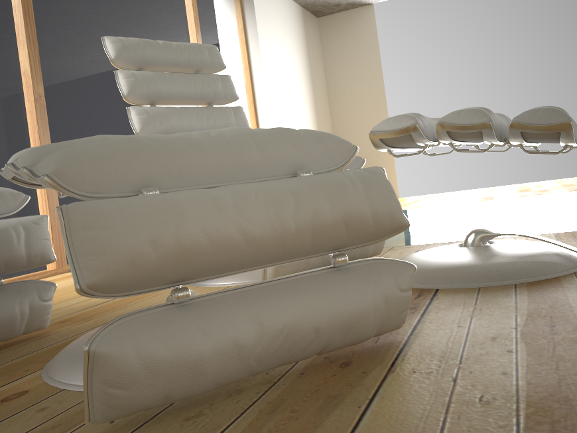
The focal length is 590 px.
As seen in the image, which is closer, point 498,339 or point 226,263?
point 226,263

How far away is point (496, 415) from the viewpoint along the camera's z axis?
26.6 inches

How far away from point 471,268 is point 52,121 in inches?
99.3

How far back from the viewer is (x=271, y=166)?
1.00 metres

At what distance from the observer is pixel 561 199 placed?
12.2 ft

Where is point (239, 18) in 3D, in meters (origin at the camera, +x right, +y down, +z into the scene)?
(-0.47, -1.93, 5.63)

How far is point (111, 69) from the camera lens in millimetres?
3684

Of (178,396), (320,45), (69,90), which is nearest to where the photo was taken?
(178,396)

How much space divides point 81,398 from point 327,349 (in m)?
0.39

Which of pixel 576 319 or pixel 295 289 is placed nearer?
pixel 295 289

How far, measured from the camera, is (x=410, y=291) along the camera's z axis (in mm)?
1007

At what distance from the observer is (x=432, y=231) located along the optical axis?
2.76 meters

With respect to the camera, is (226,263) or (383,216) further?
(383,216)

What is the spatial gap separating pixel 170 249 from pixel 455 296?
769mm

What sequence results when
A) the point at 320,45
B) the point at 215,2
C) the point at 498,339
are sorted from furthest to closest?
1. the point at 320,45
2. the point at 215,2
3. the point at 498,339

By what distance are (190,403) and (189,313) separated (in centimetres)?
13

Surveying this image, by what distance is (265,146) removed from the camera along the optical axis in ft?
3.27

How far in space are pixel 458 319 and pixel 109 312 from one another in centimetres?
101

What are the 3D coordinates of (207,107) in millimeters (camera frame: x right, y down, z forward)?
(-330, -448, 2381)

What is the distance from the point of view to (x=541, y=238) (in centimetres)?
155

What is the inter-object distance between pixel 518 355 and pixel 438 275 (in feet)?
1.94

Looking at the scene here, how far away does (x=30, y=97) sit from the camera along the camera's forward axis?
3020 mm

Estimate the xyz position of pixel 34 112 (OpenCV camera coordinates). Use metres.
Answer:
(-1.33, -0.55, 3.02)
